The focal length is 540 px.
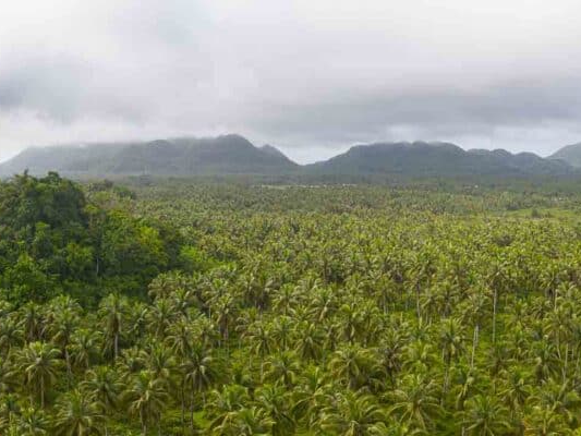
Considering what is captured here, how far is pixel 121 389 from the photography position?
189ft

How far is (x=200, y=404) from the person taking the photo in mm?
77022

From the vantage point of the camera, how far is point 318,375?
62.8 m

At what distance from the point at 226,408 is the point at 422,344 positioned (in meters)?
30.5

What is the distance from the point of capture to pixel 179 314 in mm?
77310

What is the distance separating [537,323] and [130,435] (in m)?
59.6

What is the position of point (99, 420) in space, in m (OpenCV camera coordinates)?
(-18.94, 20.10, 52.44)

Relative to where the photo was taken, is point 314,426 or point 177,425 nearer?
point 314,426

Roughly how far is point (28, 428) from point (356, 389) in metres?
36.7

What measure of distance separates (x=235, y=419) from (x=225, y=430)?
8.85 feet

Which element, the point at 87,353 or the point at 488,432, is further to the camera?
the point at 87,353

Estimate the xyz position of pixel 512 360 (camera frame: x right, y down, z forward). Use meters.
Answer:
(28.65, 18.45, 71.15)

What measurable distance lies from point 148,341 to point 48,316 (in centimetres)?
1454

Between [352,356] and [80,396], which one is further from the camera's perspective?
[352,356]

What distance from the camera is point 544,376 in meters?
71.0

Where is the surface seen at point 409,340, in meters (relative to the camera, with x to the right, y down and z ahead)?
(16.08, 16.74, 74.12)

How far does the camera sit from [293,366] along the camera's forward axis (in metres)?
65.1

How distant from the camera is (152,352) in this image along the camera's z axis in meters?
59.7

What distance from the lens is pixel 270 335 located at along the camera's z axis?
73.3 metres

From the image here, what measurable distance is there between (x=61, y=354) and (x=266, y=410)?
36.7m

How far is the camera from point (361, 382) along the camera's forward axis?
218 ft
